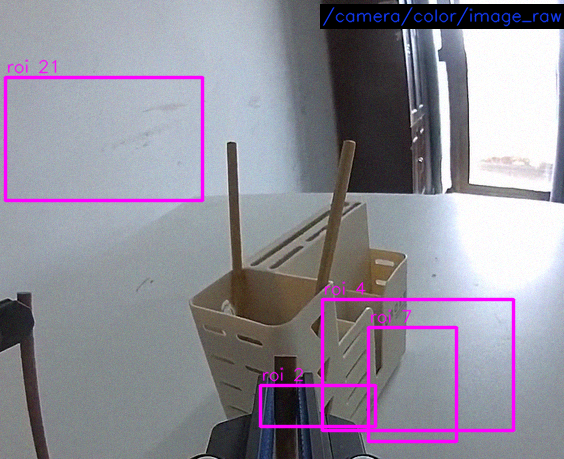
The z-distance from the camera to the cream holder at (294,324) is 210 mm.
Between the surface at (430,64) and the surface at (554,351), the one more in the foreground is the surface at (554,351).
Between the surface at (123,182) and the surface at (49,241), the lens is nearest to the surface at (49,241).
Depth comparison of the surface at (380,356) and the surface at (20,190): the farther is the surface at (20,190).
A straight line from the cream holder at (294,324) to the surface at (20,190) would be 761 mm long.
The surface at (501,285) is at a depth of 501 mm.
